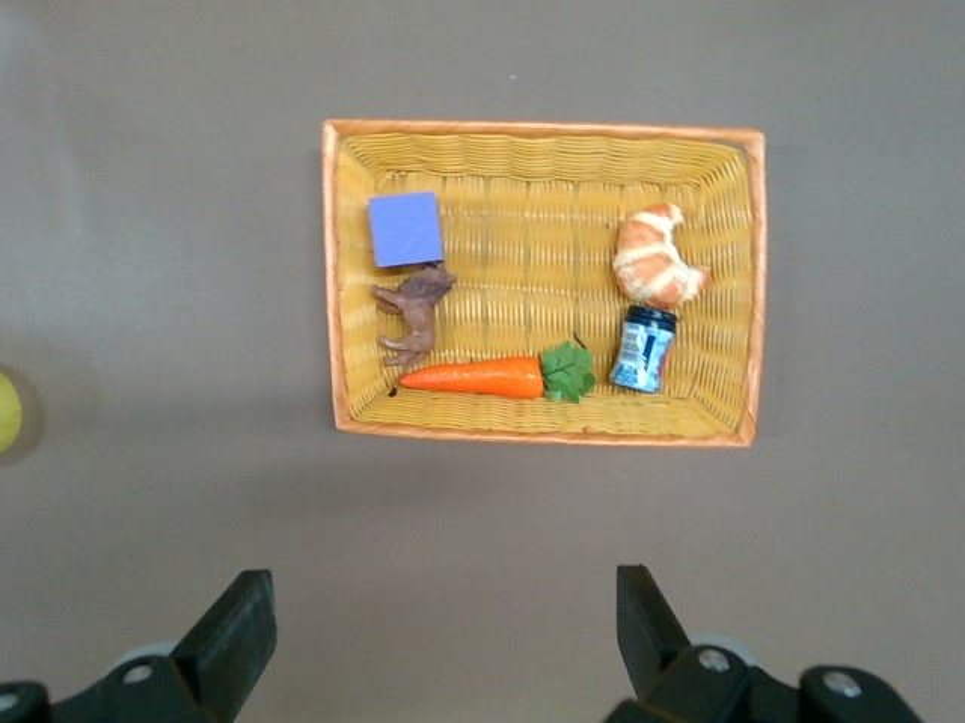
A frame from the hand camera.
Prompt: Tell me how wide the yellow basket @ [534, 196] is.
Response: 39.5 cm

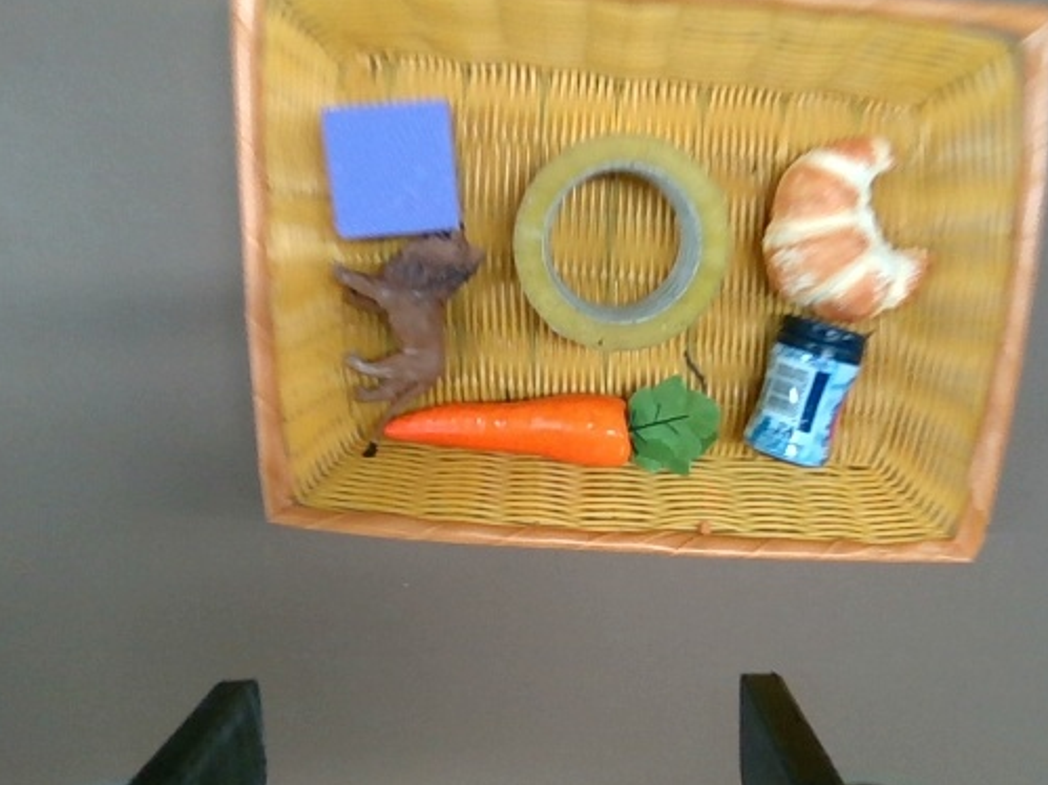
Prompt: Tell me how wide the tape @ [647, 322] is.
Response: 11.1 cm

